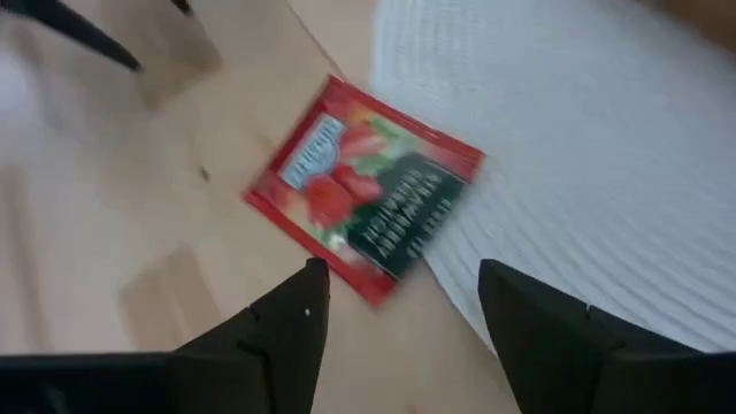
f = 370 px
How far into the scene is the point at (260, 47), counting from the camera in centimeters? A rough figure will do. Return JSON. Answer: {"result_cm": 18}
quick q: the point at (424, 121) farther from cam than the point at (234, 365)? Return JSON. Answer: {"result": true}
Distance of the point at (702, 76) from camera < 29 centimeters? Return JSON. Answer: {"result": true}
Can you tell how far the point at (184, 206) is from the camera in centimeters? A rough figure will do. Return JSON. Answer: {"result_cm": 16}
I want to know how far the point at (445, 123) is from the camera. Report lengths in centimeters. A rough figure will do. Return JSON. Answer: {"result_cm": 15}
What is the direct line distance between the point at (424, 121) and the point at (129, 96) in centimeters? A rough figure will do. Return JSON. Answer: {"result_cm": 15}
